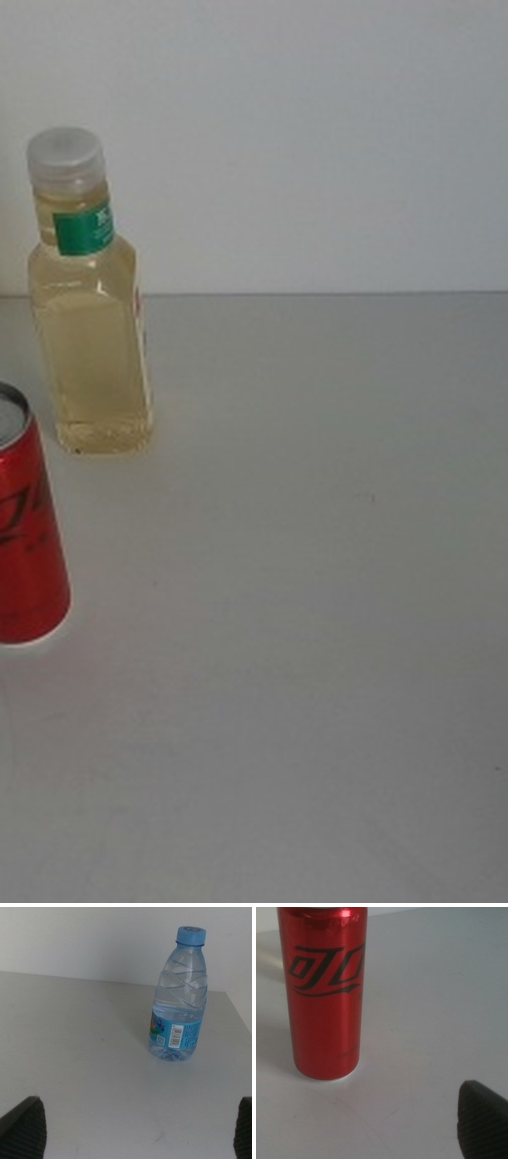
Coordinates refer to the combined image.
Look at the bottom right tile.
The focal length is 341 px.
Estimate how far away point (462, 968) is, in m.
0.45
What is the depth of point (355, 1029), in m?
0.27
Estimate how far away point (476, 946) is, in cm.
50.3
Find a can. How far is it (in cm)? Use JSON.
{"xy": [323, 982], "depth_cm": 21.6}
